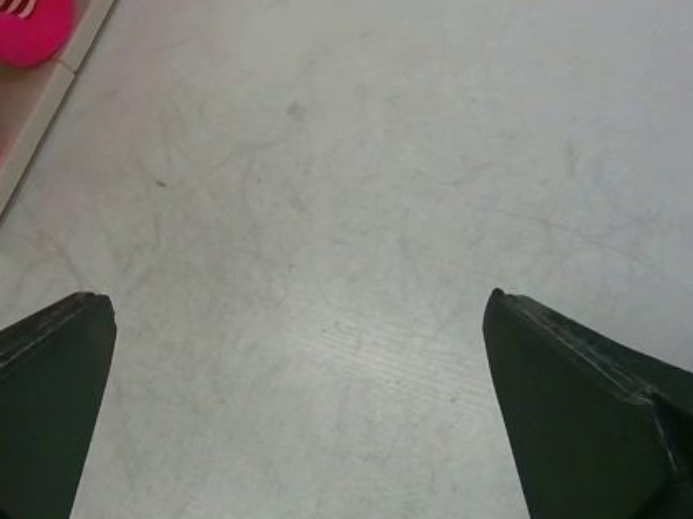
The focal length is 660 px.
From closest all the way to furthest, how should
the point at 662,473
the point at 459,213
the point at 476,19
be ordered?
the point at 662,473, the point at 459,213, the point at 476,19

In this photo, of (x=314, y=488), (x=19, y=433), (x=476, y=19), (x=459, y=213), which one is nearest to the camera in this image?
(x=19, y=433)

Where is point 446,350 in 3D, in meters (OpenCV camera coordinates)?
(0.064, 0.058, 0.436)

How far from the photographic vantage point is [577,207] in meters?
0.445

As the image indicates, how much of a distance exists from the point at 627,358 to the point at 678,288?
1.138ft

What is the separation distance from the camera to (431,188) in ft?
1.564

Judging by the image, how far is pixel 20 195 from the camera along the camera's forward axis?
1.917 feet

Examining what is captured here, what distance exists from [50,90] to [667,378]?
24.25 inches

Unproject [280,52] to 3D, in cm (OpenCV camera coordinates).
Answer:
(-5.8, -18.1, 55.8)

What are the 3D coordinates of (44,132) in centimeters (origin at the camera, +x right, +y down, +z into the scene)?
(-28.7, -12.1, 59.5)

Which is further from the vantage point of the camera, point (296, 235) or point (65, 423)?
point (296, 235)

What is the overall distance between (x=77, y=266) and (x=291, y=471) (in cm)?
25.4

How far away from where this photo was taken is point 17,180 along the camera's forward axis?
1.903 feet

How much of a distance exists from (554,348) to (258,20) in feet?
1.739

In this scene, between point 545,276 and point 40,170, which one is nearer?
point 545,276

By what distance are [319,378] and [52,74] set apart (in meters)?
0.386

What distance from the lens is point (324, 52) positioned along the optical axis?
545 mm

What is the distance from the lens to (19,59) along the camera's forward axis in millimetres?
557

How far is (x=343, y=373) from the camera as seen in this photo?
17.68 inches

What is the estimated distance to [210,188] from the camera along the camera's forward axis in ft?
1.734

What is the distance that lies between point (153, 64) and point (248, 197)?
0.186m

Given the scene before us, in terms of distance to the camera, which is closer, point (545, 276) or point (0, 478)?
point (0, 478)

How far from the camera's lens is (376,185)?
1.607ft
